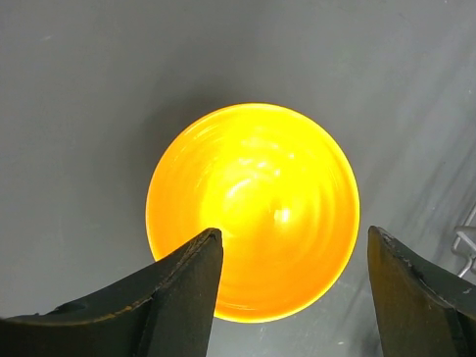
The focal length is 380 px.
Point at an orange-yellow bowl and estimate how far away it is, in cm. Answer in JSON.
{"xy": [252, 211], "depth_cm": 25.3}
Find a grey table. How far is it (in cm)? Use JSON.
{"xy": [71, 49], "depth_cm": 23.5}
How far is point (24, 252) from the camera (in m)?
0.223
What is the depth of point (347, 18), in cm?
29.7
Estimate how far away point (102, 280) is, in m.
0.236
